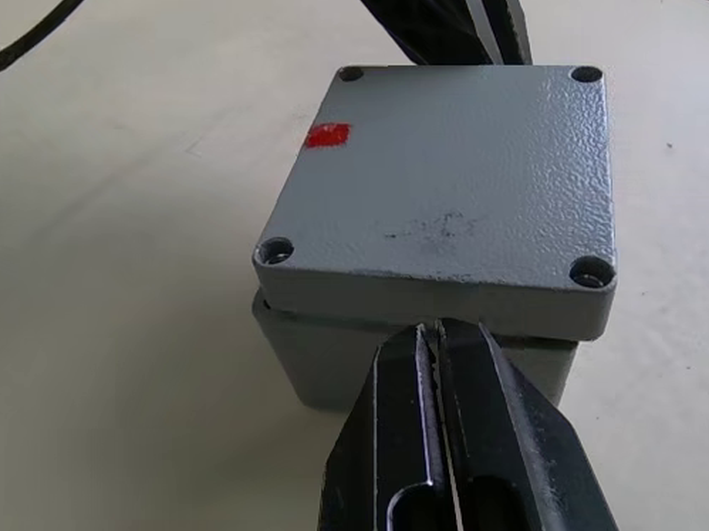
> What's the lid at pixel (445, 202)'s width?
Probably around 6.7 cm.
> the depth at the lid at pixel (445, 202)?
It's 10.8 cm away.
